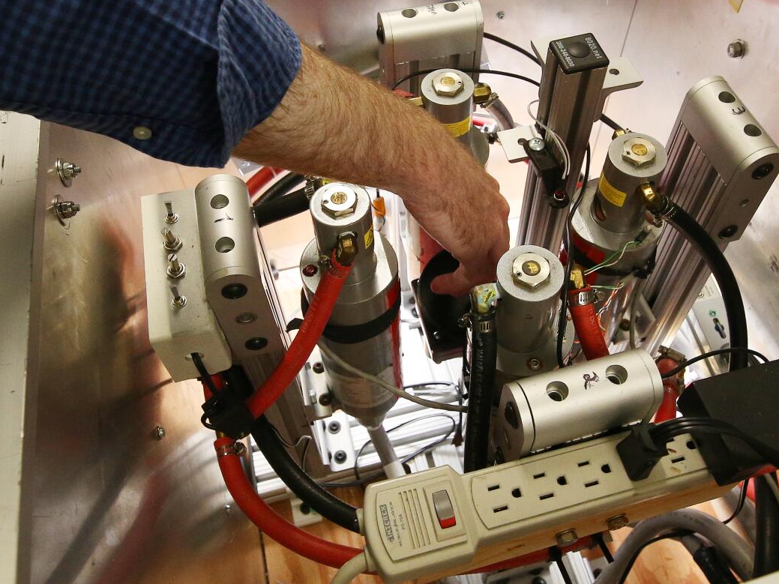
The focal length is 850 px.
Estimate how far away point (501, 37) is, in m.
1.11
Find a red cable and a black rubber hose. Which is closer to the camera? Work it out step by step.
Red cable: at (301, 339), depth ≈ 69.5 cm
Black rubber hose: at (719, 279), depth ≈ 77.0 cm
Compare the depths: 69.5 < 77.0
Closer to the camera: red cable
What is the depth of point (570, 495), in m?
0.62
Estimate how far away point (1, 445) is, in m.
0.55
